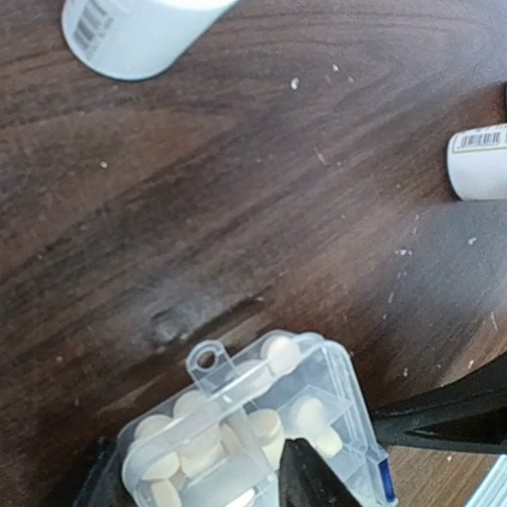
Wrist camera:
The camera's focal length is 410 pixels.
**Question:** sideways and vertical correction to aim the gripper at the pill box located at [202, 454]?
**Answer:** right by 0.001 meters and up by 0.001 meters

